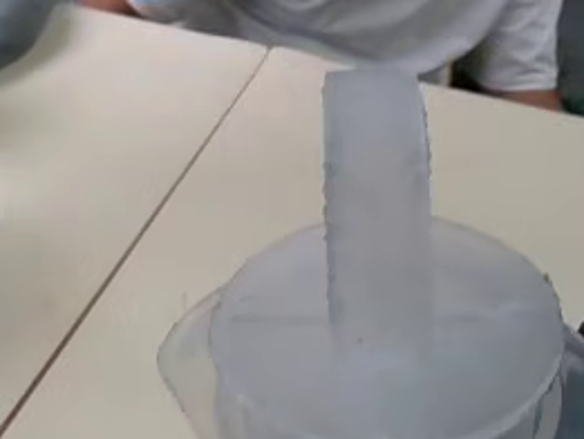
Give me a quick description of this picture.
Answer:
A cloudy translucent pitcher-like container with a flat upright piece rising over its lid is in front of a cream table with a dark seam, and someone in a light shirt is on the far side.
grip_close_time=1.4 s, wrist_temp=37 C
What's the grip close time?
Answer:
1.4 s
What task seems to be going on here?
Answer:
possibly handling a pitcher, but unclear
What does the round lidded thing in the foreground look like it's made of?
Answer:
translucent plastic
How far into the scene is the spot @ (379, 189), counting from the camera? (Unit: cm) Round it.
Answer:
10 centimetres
